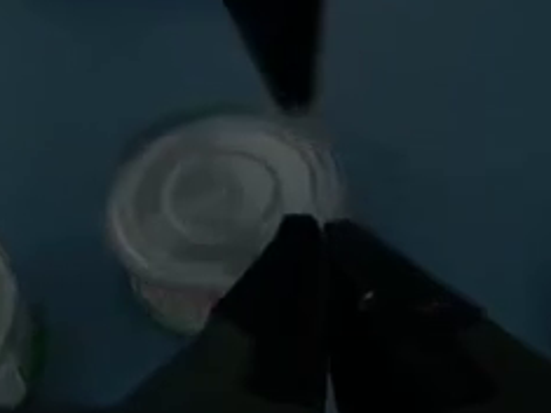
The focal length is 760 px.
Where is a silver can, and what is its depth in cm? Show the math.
Location: (209, 195)
Edges: (129, 273), (303, 131)
Size in pixels = √((303 - 129)² + (273 - 131)²) = 225 px
True size ≈ 7.8 cm
Depth = focal length × true size / size in pixels = 760 × 7.8 / 225 = 26.3 cm
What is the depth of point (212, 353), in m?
0.067
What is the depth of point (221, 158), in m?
0.261
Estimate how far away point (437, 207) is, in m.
0.292
